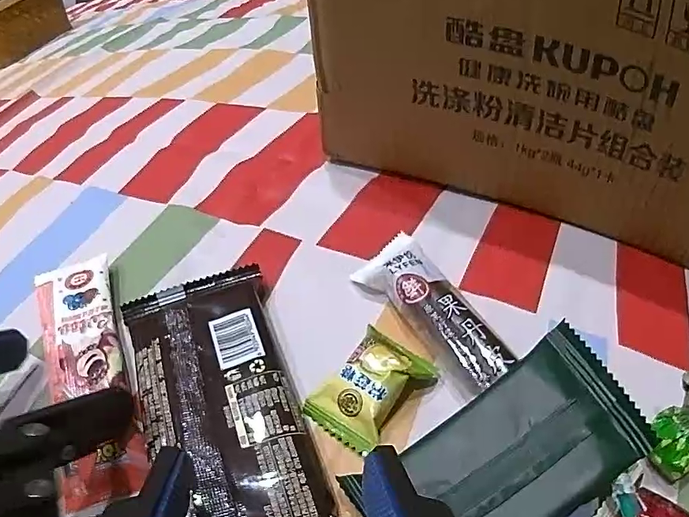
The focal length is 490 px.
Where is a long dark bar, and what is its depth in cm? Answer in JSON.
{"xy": [443, 321], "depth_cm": 17.0}
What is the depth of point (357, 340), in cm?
18.9
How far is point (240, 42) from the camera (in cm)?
42.8
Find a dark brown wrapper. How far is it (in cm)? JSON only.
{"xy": [238, 416], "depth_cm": 15.9}
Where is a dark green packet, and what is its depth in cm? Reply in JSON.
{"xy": [530, 440], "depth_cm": 12.6}
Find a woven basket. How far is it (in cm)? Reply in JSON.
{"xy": [1, 29], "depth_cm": 54.5}
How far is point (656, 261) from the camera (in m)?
0.190
